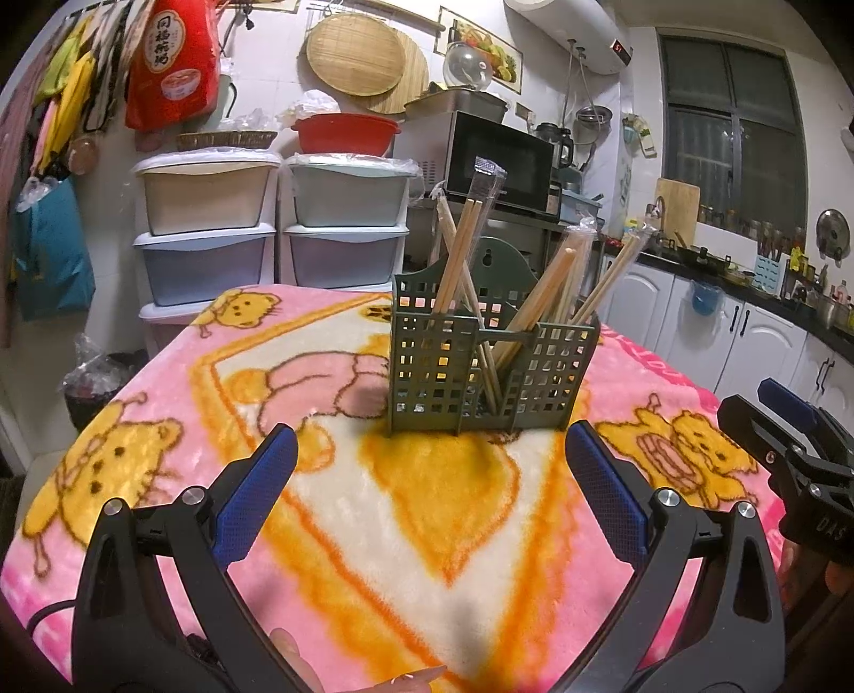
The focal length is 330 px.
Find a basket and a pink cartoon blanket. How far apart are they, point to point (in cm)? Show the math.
Basket: at (434, 378), depth: about 25.5 cm
Pink cartoon blanket: at (404, 552), depth: about 16.3 cm
Gap in the image plane: about 9.5 cm
Depth gap = 25.5 - 16.3 = 9.2 cm
Straight-line distance = sqrt(gap in the image plane^2 + depth gap^2) = sqrt(9.5^2 + 9.2^2) = 13.2 cm
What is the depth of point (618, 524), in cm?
6.6
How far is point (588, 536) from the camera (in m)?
0.173
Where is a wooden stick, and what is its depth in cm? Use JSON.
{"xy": [458, 256], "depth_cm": 21.3}
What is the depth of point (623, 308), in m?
1.521
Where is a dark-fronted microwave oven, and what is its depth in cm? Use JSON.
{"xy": [446, 143], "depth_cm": 81.8}
